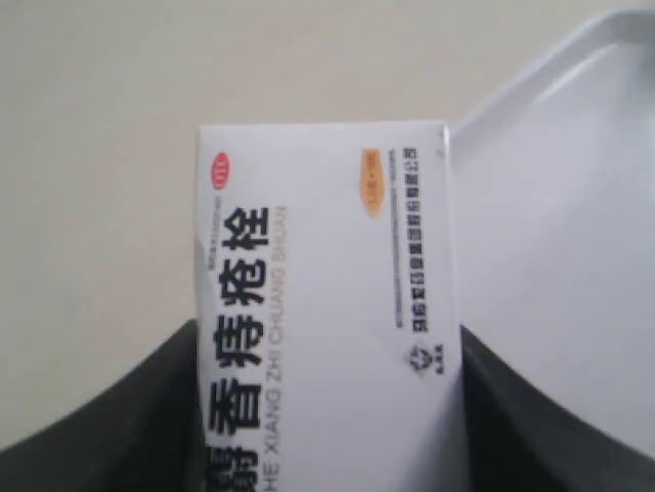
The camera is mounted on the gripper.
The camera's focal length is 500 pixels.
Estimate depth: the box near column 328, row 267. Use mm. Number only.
97
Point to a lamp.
not in view
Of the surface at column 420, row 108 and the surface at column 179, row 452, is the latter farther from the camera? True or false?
false
